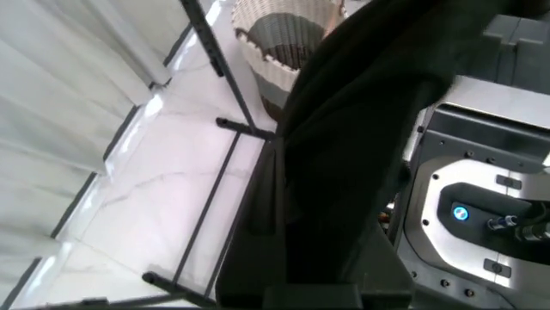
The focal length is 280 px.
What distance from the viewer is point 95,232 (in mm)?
1218

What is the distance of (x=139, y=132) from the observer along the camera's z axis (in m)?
1.388

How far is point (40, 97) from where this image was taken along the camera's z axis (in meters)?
1.039

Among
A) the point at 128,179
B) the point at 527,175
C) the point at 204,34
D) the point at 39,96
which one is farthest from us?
the point at 128,179

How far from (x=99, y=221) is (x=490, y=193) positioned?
139.5cm

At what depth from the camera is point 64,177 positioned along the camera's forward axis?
1199mm

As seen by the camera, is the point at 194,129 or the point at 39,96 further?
the point at 194,129

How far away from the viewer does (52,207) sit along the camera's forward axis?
119.6 cm

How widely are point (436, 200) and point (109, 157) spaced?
4.622 feet

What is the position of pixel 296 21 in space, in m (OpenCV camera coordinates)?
(0.090, -0.542, 1.109)

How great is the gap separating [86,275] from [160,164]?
541mm

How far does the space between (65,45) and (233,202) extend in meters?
0.897

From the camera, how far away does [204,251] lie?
1122mm

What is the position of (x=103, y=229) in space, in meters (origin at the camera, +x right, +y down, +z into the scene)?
(-0.748, 0.320, 1.219)

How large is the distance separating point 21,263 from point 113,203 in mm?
391

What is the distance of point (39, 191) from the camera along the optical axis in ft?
3.713

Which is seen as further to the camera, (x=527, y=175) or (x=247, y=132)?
(x=247, y=132)

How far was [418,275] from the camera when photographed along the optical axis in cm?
32.6

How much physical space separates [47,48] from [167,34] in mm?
590

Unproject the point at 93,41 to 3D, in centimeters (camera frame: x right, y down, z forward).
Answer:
(-72.6, -46.3, 111.0)

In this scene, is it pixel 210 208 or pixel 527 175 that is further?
pixel 210 208

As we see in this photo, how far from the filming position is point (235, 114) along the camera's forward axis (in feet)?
4.430

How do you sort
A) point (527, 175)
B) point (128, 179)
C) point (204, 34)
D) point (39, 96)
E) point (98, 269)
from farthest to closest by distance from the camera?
1. point (128, 179)
2. point (98, 269)
3. point (39, 96)
4. point (204, 34)
5. point (527, 175)
